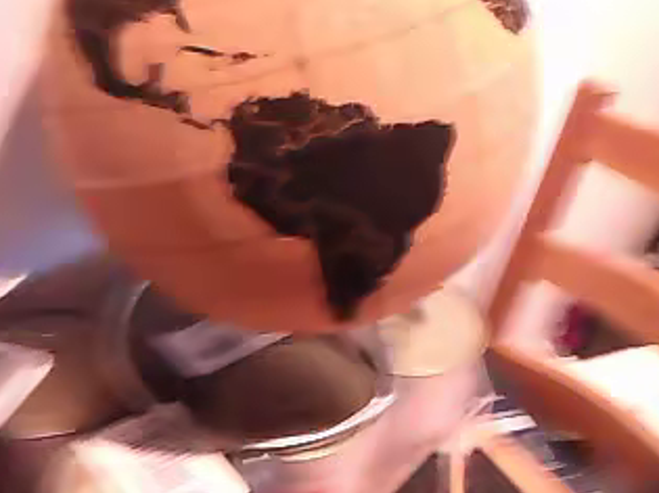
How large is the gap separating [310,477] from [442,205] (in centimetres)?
19.7

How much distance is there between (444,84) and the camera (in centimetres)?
38.0

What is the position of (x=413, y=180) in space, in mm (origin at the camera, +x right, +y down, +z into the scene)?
(34, -27, 388)

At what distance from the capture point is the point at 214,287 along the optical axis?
16.49 inches

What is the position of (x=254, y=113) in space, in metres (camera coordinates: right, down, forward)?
(-0.029, -0.052, 0.374)

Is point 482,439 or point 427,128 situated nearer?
point 427,128

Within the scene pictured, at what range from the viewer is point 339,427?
1.702 ft

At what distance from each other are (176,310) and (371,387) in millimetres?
129

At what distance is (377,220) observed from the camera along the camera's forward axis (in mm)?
392

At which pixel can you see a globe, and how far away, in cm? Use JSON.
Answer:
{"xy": [289, 76], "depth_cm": 37.0}

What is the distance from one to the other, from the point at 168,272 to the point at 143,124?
0.232 ft

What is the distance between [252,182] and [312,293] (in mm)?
58

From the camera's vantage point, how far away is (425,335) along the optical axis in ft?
1.978

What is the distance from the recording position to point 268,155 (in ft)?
1.242

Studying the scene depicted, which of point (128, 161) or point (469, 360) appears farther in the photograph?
point (469, 360)

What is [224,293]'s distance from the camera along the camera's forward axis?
42.0 centimetres

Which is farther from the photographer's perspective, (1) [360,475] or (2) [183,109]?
(1) [360,475]

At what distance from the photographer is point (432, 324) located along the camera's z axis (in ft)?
2.014
